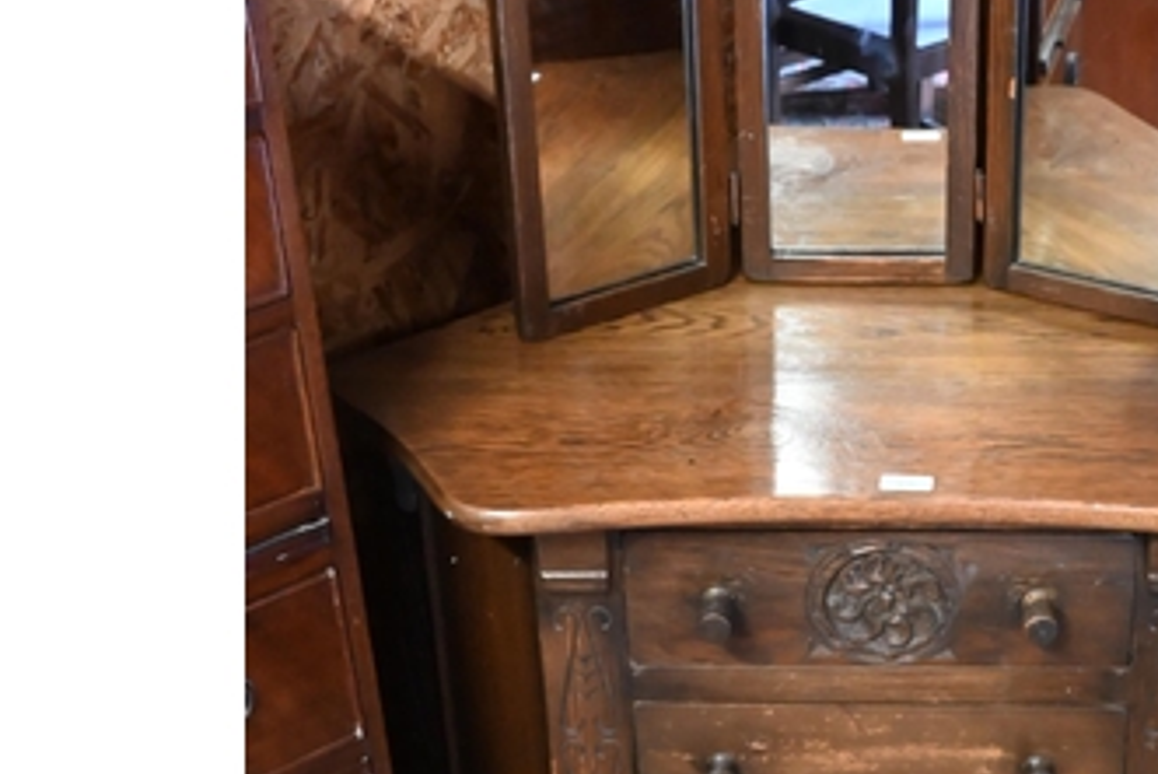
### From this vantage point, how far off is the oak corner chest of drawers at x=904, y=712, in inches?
From the viewpoint of this photo, the oak corner chest of drawers at x=904, y=712 is 126.7 inches away.

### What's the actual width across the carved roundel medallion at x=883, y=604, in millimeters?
Side to side, the width of the carved roundel medallion at x=883, y=604 is about 144 millimeters.

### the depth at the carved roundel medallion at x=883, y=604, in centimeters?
Relative to the camera, the carved roundel medallion at x=883, y=604 sits at a depth of 316.2 centimeters.

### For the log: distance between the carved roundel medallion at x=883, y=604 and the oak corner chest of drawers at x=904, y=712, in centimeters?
The Euclidean distance from the carved roundel medallion at x=883, y=604 to the oak corner chest of drawers at x=904, y=712 measures 12.8 centimeters.

